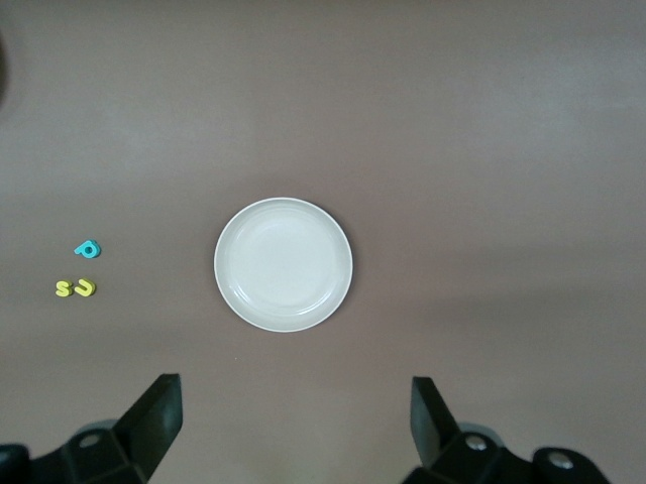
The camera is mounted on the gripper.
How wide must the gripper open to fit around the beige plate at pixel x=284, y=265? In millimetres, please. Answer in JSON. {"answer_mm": 199}
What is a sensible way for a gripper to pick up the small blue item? Pinch it gently by its sides
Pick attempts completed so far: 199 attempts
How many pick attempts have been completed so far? So far, 199 attempts have been completed.
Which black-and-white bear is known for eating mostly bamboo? The giant panda
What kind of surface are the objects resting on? A plain, smooth greyish-brown surface
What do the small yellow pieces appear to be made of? They appear to be made of plastic or foam.
